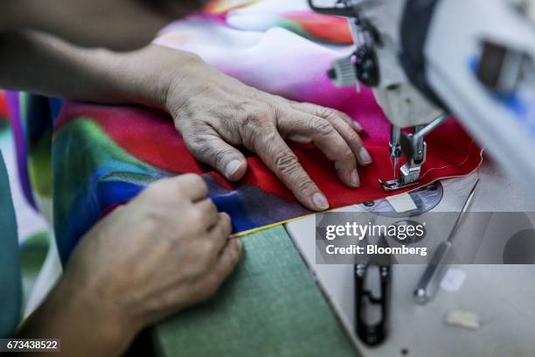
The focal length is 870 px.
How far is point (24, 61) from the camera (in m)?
0.917
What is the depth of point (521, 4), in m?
0.561
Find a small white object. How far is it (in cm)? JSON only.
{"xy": [463, 319], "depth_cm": 65.7}
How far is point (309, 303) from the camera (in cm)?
67.4
